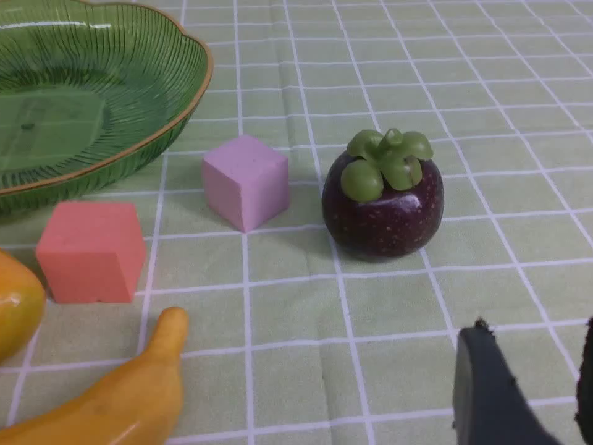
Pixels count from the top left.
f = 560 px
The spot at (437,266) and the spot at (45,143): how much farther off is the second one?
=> ~3.2 inches
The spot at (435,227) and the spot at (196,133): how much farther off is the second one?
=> ~3.9 inches
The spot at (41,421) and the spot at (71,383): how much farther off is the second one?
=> ~2.1 inches
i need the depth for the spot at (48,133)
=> ~15.0 inches
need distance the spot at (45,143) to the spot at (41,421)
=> ~9.2 inches
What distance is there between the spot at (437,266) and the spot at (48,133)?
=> ~10.5 inches
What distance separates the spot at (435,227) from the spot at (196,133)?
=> ~7.2 inches
